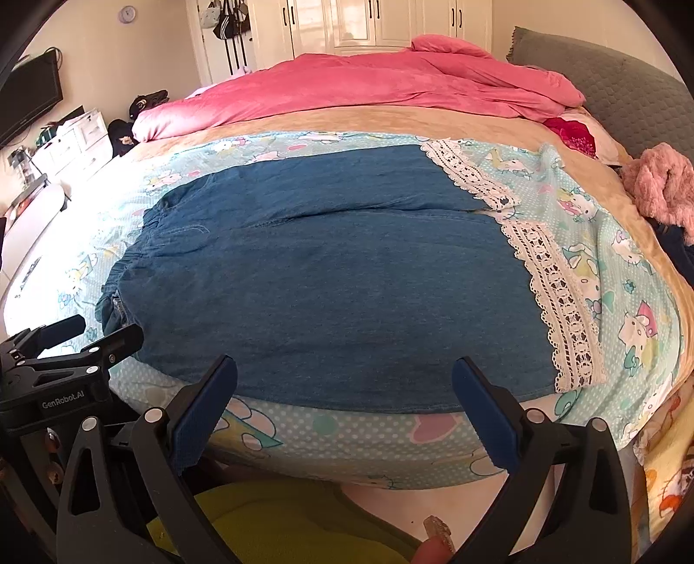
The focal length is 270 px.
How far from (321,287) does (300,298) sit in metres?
0.02

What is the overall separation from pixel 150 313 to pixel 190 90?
139.06 inches

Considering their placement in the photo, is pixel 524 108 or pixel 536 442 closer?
pixel 536 442

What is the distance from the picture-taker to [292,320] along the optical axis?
0.20 m

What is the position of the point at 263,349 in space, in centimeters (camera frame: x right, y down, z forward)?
(-6.1, 4.7, 19.0)

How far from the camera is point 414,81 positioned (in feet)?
2.15

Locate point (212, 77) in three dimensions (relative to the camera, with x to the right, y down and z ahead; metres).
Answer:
(-1.685, -2.667, 2.310)

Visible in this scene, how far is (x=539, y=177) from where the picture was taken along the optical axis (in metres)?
0.35

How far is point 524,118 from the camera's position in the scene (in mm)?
706

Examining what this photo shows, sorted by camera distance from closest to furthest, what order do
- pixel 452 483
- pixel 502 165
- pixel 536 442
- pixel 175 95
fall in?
pixel 536 442, pixel 452 483, pixel 502 165, pixel 175 95

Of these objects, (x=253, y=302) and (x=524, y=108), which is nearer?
(x=253, y=302)

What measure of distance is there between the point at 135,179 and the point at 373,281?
0.67 meters

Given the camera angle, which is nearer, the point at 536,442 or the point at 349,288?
the point at 536,442

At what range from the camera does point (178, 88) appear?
1953 millimetres

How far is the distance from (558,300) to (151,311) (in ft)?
1.26

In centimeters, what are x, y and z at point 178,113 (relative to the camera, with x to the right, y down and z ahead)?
(-58.1, -60.1, 65.0)

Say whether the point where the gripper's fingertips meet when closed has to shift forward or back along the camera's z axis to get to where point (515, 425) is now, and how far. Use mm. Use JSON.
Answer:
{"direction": "back", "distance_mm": 71}

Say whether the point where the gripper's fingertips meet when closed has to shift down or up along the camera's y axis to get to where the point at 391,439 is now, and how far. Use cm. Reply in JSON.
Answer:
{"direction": "down", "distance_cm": 7.2}

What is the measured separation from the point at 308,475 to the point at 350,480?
41 millimetres

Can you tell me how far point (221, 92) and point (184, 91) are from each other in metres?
2.58

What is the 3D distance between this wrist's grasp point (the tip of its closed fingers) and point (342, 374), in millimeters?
53

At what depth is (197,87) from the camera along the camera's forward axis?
228.6 centimetres

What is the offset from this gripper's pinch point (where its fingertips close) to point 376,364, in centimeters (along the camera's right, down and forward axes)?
(2.1, 1.8, 4.9)

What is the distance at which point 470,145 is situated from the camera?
0.42 meters

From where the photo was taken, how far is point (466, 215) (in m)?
0.27

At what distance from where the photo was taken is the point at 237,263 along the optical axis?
0.24 meters

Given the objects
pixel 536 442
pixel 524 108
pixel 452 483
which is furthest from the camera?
pixel 524 108
